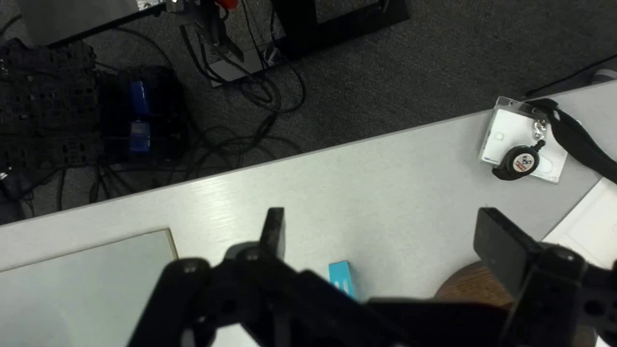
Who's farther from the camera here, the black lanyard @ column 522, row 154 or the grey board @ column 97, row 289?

grey board

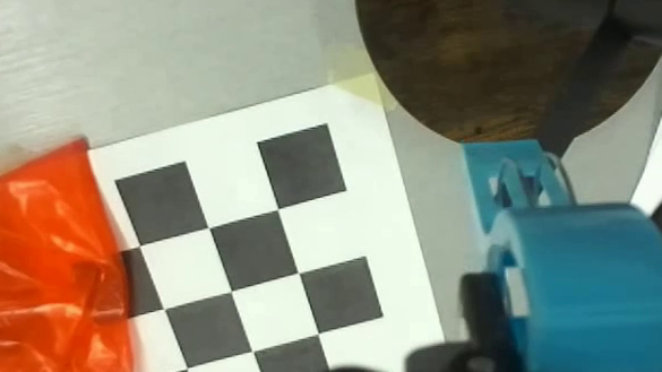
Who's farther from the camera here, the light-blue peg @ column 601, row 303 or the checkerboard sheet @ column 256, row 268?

checkerboard sheet

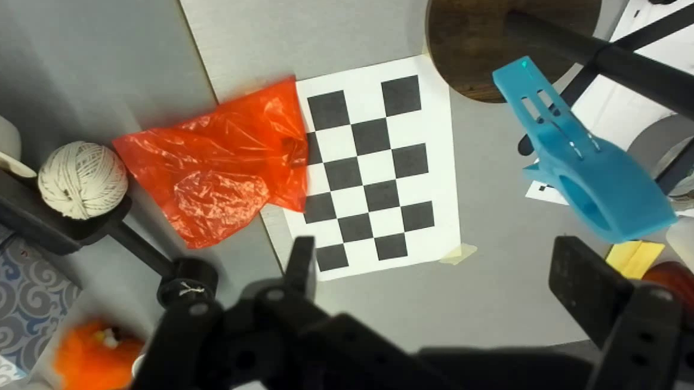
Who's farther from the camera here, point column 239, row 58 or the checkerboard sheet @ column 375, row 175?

checkerboard sheet @ column 375, row 175

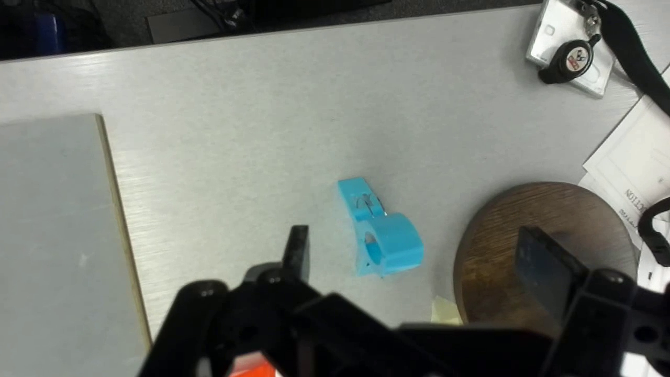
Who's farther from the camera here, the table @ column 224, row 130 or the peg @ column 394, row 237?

table

